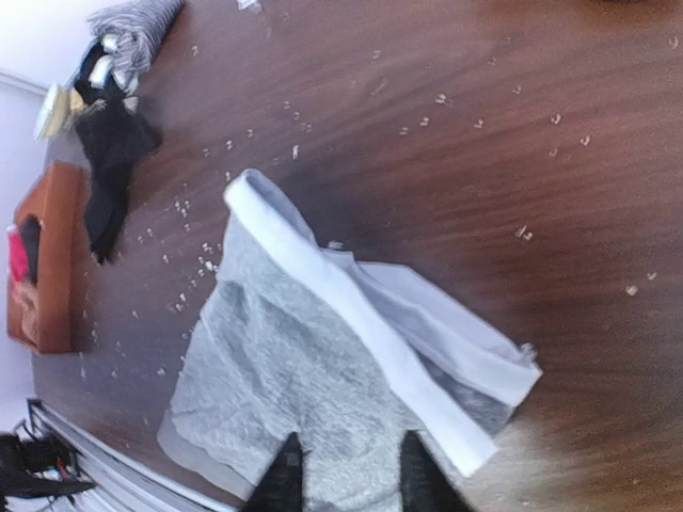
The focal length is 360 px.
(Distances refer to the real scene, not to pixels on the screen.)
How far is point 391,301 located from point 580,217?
97 mm

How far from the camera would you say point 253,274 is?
0.603 ft

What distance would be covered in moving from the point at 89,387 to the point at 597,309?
0.501 metres

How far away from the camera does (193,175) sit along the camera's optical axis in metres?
0.272

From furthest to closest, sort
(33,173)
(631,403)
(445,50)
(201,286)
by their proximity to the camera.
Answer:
(33,173)
(201,286)
(445,50)
(631,403)

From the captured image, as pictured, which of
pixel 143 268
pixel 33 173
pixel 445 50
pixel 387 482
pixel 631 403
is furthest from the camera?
pixel 33 173

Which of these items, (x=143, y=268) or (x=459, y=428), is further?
(x=143, y=268)

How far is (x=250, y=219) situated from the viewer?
0.160 meters

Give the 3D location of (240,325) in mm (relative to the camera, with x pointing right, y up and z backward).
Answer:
(-59, -40, -194)

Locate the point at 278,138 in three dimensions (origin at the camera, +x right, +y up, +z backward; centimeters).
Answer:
(-4.5, 7.7, -23.1)

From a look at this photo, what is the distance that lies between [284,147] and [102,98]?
1.071 ft

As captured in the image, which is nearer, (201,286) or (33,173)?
(201,286)

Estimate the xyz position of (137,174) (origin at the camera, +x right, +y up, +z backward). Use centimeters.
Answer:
(-21.4, 8.1, -32.4)

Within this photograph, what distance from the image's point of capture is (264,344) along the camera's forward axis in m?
0.189

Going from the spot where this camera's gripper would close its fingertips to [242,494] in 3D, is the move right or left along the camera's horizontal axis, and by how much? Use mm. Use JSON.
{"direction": "left", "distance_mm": 75}

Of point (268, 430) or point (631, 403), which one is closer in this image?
point (631, 403)

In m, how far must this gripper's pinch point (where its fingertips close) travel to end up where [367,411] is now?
0.081

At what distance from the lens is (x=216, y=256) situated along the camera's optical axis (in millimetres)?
247

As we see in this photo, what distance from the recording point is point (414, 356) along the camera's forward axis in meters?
0.143

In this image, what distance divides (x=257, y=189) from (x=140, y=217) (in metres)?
0.215

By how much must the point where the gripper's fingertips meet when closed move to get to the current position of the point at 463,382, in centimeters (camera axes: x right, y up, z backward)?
(5.1, -0.4, -5.9)

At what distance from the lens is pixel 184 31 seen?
12.91 inches

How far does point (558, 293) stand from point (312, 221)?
13.8cm

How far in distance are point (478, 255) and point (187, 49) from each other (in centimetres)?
34.9

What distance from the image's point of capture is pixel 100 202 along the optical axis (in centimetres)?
32.6

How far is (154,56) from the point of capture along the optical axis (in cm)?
35.2

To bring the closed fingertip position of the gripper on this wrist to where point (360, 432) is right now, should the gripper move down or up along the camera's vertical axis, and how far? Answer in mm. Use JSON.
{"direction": "down", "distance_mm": 37}
